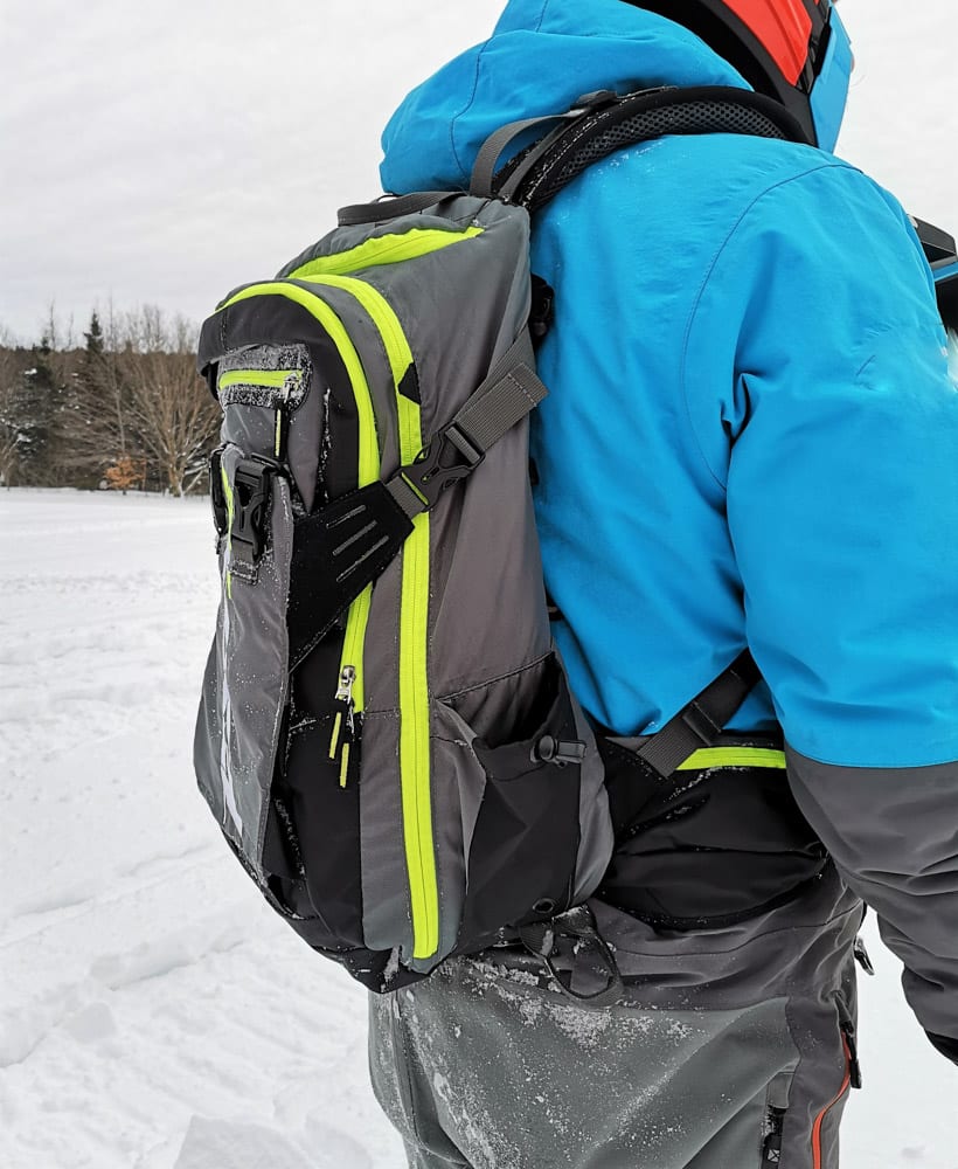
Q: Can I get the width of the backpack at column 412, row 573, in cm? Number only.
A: 32.3
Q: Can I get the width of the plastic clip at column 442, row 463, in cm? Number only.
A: 2.7
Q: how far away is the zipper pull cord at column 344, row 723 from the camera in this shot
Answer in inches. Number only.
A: 31.6
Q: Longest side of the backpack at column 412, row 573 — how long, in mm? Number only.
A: 512
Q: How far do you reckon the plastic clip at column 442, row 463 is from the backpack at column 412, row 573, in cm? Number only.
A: 6.6
